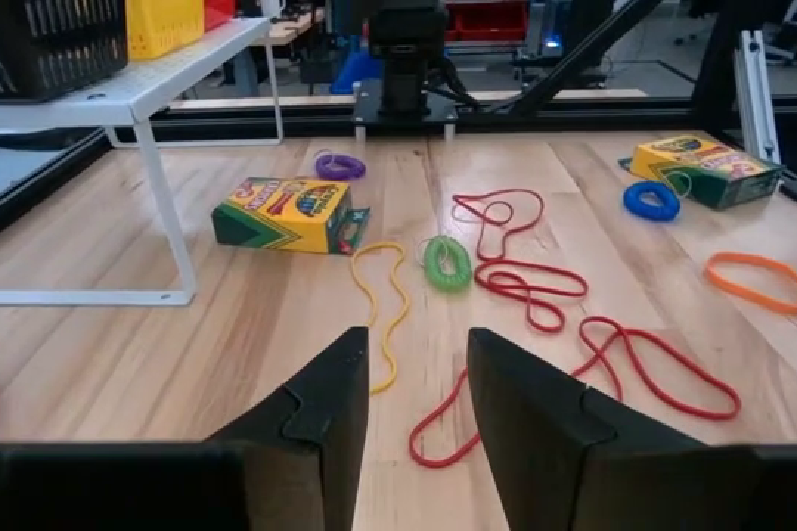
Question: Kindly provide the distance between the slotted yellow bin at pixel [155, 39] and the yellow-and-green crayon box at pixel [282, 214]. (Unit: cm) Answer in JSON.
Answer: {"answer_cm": 14.8}

